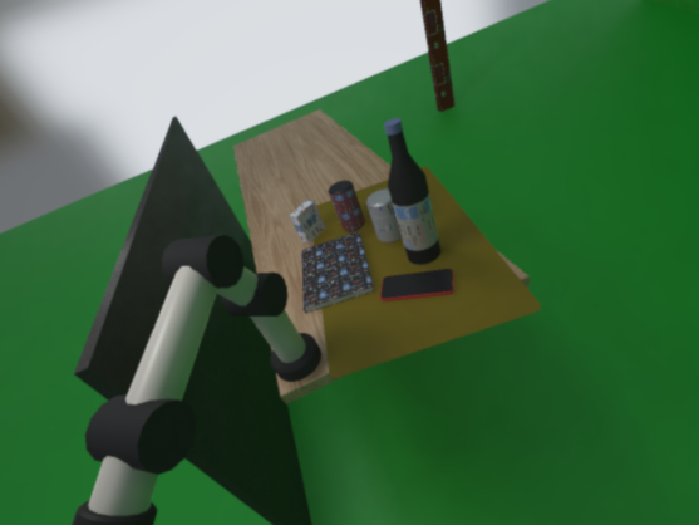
The distance from the camera to the box located at (308, 221) comes out to 1.016 metres.
Weighing the spot at (409, 226) against the can located at (346, 205) for camera distance, the nearer is the spot at (409, 226).
The actual distance between the box located at (308, 221) and the can located at (346, 205) is close to 0.123 metres.
The estimated depth of the spot at (690, 116) from the camera is 2.050 metres.
The estimated depth of the spot at (387, 231) from the camera is 0.897 metres.
